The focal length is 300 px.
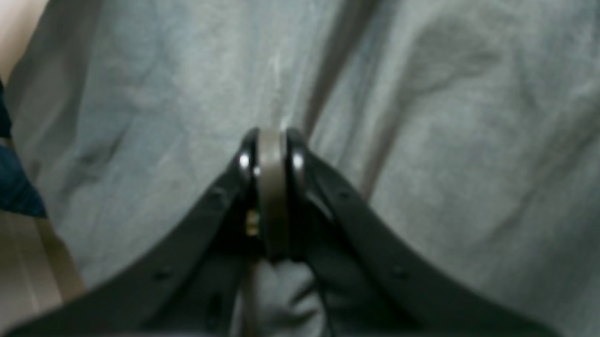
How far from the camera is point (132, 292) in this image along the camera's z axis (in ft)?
0.17

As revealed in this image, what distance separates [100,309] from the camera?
0.05 meters

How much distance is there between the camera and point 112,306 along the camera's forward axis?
0.160ft

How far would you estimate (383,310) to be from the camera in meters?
0.06

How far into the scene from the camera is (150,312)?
0.158ft
